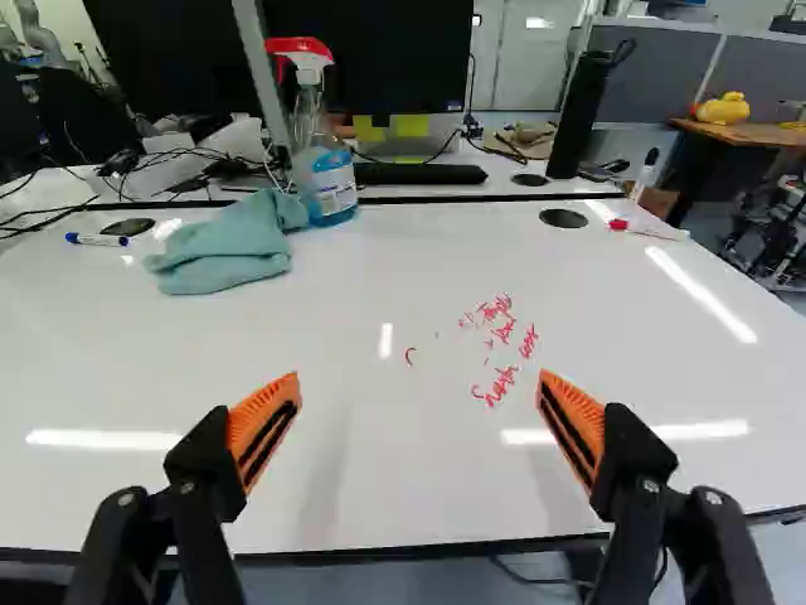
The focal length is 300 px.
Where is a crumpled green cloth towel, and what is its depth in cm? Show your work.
Position in the image: (227, 251)
Edge pixels: (158, 283), (305, 217)
Size in the image = sqrt((305 - 158)^2 + (283 - 217)^2) = 161 px
Actual size: about 23.8 cm
Distance = focal length * actual size / size in the image = 300 * 23.8 / 161 = 44.3 cm
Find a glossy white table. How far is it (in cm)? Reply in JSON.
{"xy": [339, 291], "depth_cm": 39.9}
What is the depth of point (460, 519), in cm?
19.2
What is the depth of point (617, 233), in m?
0.537
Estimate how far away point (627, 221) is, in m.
0.577
